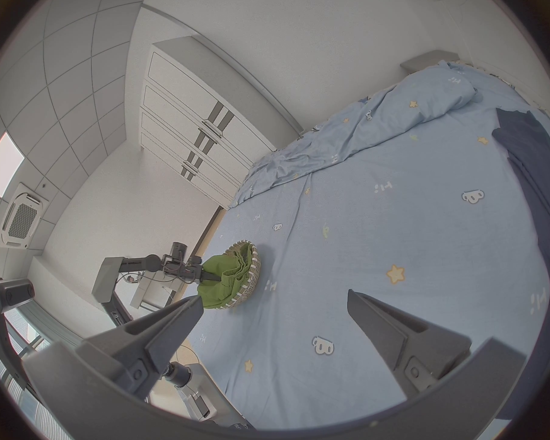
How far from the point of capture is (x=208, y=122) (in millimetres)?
1244

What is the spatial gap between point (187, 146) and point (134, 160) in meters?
2.164

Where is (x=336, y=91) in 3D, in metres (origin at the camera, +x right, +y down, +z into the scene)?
(0.566, -1.154, 1.114)

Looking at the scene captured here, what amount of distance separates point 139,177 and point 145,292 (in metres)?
2.302

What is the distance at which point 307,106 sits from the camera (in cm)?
133.2

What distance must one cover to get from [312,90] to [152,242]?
3.540 m

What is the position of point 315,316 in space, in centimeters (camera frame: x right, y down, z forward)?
(9.1, 21.5, 31.1)

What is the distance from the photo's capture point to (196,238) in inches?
126.29

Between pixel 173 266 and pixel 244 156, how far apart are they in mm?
1325

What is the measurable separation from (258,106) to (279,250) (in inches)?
54.87

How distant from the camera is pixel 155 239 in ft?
8.666

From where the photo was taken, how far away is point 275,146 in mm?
1295

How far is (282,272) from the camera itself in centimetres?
46.5

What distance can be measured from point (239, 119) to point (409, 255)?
1.396m

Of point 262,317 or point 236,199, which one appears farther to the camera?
point 236,199

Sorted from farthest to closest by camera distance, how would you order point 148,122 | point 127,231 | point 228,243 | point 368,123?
point 127,231 → point 148,122 → point 228,243 → point 368,123

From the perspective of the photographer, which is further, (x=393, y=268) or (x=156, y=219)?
(x=156, y=219)

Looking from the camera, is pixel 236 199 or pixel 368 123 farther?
pixel 236 199

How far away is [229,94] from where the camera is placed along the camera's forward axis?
106.3 centimetres

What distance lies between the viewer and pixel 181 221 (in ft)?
9.875

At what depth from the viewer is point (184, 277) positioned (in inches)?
17.59

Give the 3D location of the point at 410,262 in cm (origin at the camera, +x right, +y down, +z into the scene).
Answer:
(25.7, 8.0, 23.6)

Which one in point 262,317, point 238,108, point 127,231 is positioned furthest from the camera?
point 127,231
